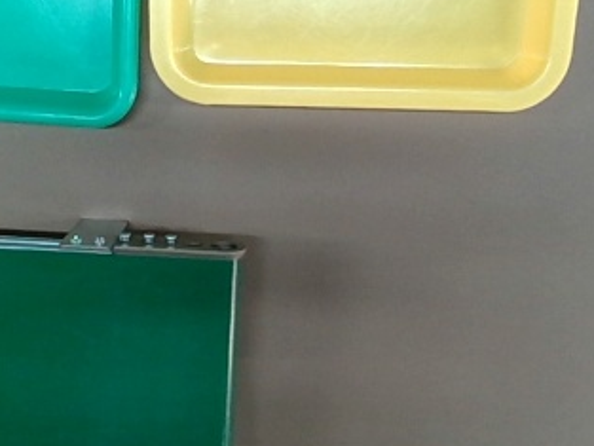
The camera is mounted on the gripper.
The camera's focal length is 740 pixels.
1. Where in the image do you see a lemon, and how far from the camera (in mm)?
I don't see any lemon in this image.
